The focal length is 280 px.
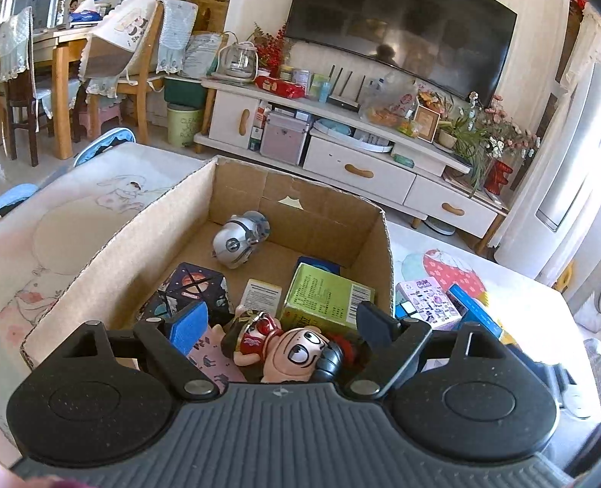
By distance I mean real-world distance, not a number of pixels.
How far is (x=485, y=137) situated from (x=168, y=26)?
1673 millimetres

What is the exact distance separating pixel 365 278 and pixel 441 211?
1.211 m

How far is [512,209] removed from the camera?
1156 millimetres

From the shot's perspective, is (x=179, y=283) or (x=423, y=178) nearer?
(x=179, y=283)

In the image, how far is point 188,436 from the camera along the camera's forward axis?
0.044 m

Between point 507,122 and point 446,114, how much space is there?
38.4 cm

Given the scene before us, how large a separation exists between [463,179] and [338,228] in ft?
4.057

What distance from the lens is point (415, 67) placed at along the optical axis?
113.4cm

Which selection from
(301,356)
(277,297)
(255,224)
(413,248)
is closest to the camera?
(301,356)

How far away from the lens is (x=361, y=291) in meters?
0.214

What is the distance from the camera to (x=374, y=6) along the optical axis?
38.55 inches

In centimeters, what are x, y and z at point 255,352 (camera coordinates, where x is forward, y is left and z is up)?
(15.9, 2.7, -6.5)

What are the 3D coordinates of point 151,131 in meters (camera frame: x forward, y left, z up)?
(1.519, 0.956, 0.724)

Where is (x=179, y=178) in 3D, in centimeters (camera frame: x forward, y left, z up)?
(42.2, 19.8, 10.8)

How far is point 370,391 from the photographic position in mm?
59

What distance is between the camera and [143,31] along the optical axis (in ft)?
2.907

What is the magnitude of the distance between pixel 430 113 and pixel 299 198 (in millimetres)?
1242

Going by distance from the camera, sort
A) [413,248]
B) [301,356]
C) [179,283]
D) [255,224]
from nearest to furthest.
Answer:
[301,356]
[179,283]
[255,224]
[413,248]

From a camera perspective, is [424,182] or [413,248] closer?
[413,248]

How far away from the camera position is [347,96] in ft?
4.420

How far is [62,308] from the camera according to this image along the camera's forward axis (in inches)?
4.77

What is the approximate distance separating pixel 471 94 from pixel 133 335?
160.6cm

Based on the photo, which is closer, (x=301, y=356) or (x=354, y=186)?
(x=301, y=356)
